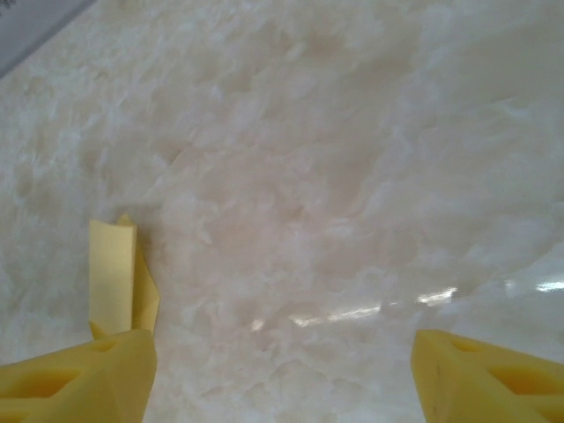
Q: What's the camera's distance to point (482, 180) in inches?
A: 7.9 in
Q: what depth is point (551, 252) at
Measure in inches.
A: 7.1 in
Q: Compute the depth difference, point (184, 105) minus point (335, 122). Measure in inches.
A: 2.9 in
Q: Now find how far point (132, 159) is from point (551, 252). Measure in inches.
A: 13.4 in
Q: I'm wondering how far point (335, 122) is from point (482, 180). Measure in inches.
A: 4.1 in
Q: Which lies at a shorter distance from the camera: point (204, 368) or point (132, 159)?
A: point (204, 368)
Q: i need the depth for point (260, 390)
Measure in inches.
A: 9.5 in
